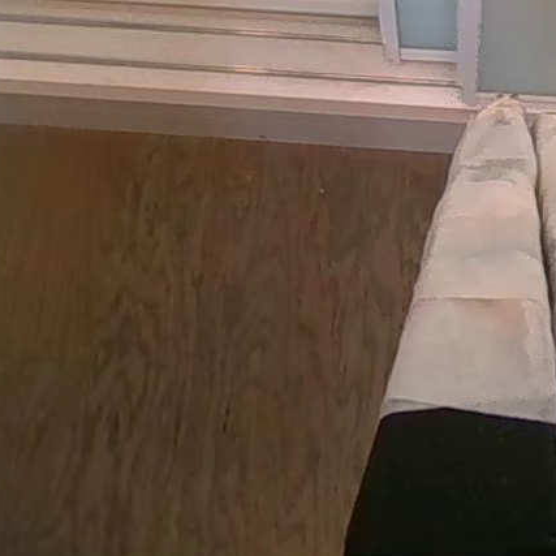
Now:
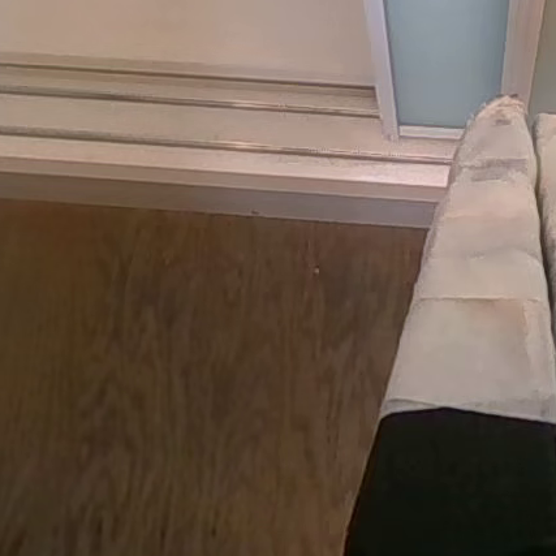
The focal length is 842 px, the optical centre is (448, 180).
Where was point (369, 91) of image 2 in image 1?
[372, 21]
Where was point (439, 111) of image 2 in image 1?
[439, 37]
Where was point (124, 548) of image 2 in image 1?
[140, 442]
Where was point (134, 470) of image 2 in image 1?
[149, 371]
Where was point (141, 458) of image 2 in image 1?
[155, 361]
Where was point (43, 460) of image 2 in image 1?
[63, 362]
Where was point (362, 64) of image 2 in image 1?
out of view
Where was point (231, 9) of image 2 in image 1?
out of view
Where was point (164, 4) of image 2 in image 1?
out of view
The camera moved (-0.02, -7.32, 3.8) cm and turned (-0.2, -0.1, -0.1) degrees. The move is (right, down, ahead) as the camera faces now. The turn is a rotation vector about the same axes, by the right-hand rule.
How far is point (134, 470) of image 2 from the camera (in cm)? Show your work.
Same point in image 1: (149, 371)
Lens distortion: small
Corrected for the turn = (149, 371) rotated by (0.2, 0.1, 0.1) degrees = (151, 367)
Shift in y = 367 − 470 = -103 px
Pixels from centre = 367 − 180 = 187 px
Depth = (focal length × move down − pixels from centre × move ahead) ÷ shift = (842 × (-7.32) − 187 × 3.8) ÷ (-103) = (-6163.44 − 710.6) ÷ (-103) = -6874.04 ÷ (-103) = 66.7 cm
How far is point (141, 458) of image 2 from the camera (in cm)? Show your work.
Same point in image 1: (155, 361)
Lens distortion: small
Corrected for the turn = (155, 361) rotated by (0.2, 0.1, 0.1) degrees = (157, 357)
Shift in y = 357 − 458 = -101 px
Pixels from centre = 357 − 180 = 177 px
Depth = (focal length × move down − pixels from centre × move ahead) ÷ shift = (842 × (-7.32) − 177 × 3.8) ÷ (-101) = (-6163.44 − 672.6) ÷ (-101) = -6836.04 ÷ (-101) = 67.7 cm
